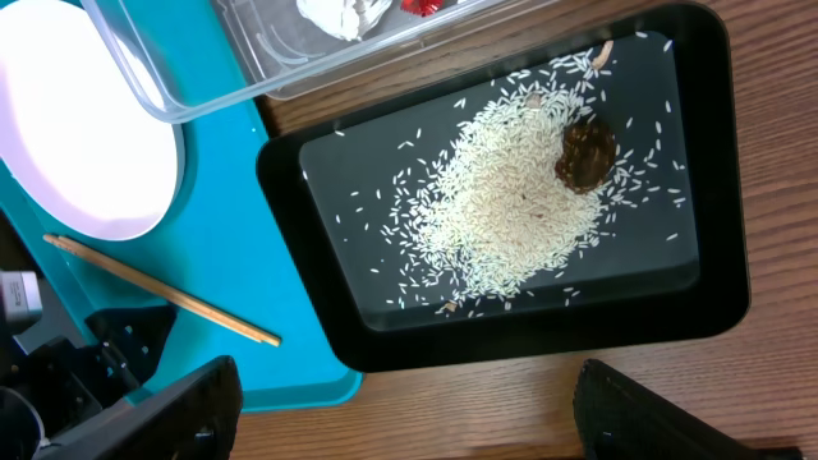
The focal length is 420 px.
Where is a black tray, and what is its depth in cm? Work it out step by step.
Pixel: (671, 295)
Opposite edges: (310, 296), (736, 154)
Size in pixels = √((736 − 310)² + (296 − 154)²) = 449 px
Real size ≈ 27.7 cm
Distance = focal length × real size ÷ size in pixels = 420 × 27.7 ÷ 449 = 25.9 cm
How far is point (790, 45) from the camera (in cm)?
21.7
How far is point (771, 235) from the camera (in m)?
0.251
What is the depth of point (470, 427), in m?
0.364
